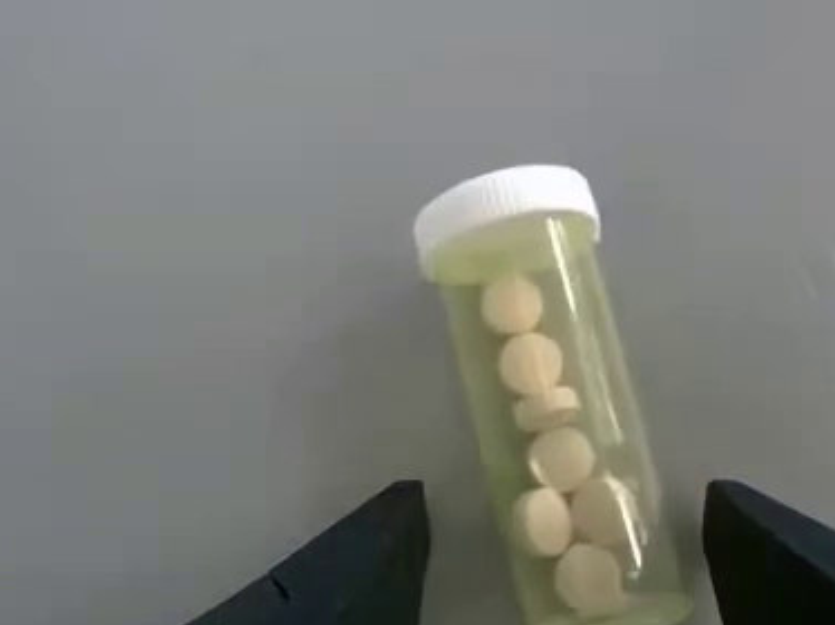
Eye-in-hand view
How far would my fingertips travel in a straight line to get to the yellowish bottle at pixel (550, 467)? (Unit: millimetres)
14mm

